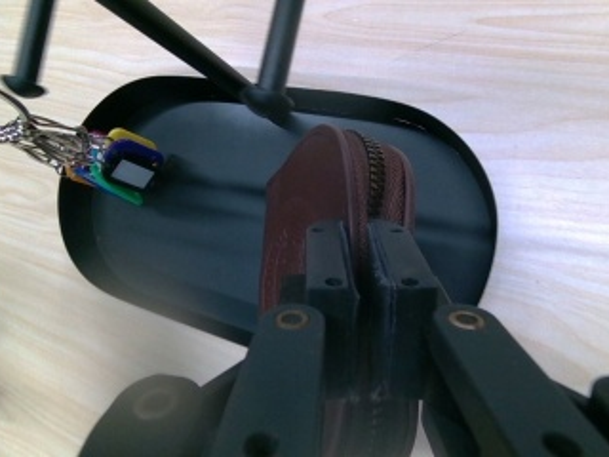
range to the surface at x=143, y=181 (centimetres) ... 28.1
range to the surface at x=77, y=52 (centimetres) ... 35.8
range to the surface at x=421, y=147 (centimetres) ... 23.9
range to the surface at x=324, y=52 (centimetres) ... 27.2
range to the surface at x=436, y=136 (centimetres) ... 23.5
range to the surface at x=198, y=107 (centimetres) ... 30.2
